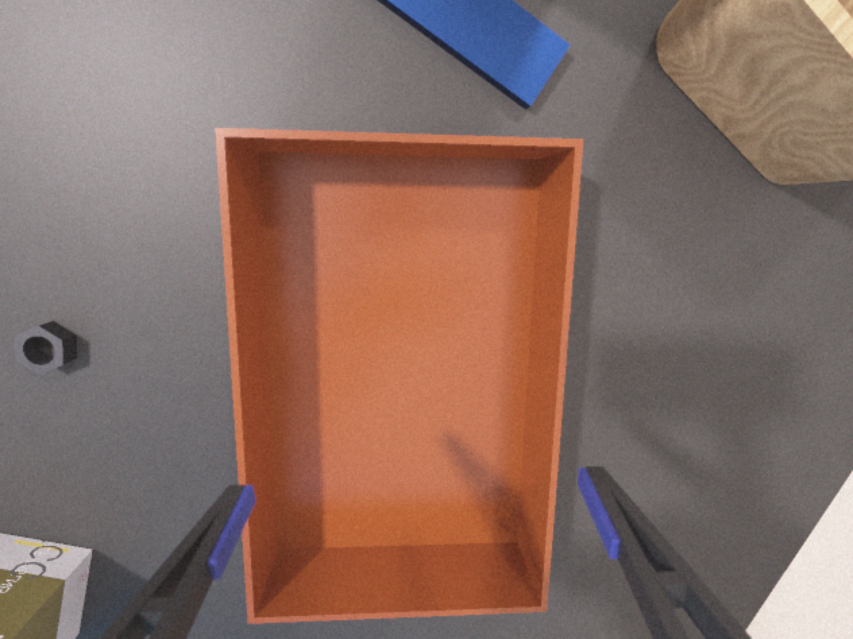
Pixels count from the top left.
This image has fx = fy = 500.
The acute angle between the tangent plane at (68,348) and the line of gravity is 3°.
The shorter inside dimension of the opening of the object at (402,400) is 10 centimetres.
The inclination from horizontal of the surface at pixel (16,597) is 90°.
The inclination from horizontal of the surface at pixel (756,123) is 90°.
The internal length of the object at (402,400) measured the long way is 16 centimetres.
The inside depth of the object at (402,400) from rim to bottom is 4 centimetres.
